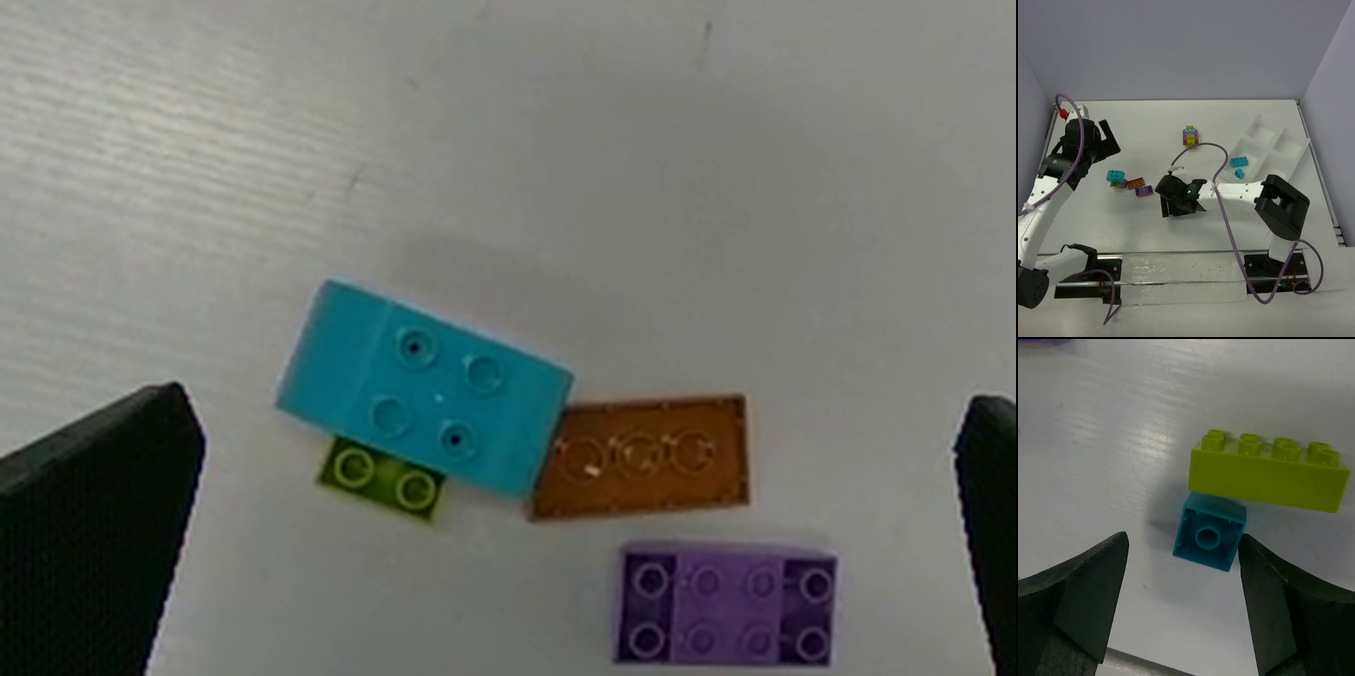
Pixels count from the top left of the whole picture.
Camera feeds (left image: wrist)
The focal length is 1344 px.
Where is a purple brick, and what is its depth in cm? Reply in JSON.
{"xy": [722, 602], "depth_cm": 37.0}
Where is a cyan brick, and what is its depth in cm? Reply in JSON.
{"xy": [425, 380], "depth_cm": 29.7}
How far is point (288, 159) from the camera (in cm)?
36.5
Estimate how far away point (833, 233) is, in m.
0.401
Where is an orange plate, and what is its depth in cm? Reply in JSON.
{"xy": [645, 459], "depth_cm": 37.9}
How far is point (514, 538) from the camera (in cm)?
37.4
